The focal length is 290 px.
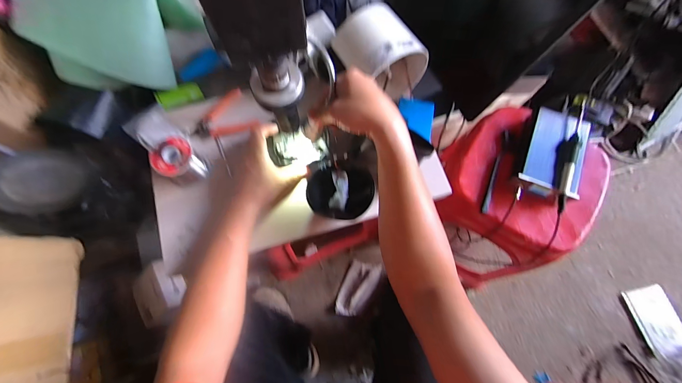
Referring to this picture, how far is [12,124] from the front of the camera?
0.678 m

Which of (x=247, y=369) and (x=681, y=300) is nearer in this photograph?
(x=247, y=369)

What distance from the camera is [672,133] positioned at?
39.50 inches

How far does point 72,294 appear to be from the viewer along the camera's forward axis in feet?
1.853

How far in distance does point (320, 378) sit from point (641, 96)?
1281mm

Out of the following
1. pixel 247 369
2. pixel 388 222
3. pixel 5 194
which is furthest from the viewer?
pixel 5 194

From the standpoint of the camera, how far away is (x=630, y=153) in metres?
0.992

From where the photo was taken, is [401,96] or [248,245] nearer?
[248,245]

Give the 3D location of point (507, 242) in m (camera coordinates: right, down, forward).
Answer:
(0.316, 0.098, 0.548)

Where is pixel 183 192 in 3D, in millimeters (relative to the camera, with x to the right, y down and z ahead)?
(-272, 2, 498)

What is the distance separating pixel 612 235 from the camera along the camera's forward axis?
2.994 feet

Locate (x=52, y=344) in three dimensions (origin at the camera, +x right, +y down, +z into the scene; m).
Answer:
(-0.518, 0.275, 0.517)

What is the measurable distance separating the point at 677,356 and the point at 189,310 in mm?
1216

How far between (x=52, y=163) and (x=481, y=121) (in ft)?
3.426

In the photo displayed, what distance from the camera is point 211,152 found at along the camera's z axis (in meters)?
0.517

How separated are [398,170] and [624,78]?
963 millimetres

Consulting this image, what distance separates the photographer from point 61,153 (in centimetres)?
75.7

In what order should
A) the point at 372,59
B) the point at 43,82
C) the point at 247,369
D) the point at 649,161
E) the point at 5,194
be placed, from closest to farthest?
the point at 372,59 → the point at 247,369 → the point at 5,194 → the point at 43,82 → the point at 649,161

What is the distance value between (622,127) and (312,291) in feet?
3.665

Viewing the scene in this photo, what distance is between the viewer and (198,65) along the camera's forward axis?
841 mm

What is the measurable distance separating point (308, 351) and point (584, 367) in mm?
777

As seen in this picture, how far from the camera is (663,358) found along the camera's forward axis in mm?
792

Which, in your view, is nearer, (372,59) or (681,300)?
(372,59)
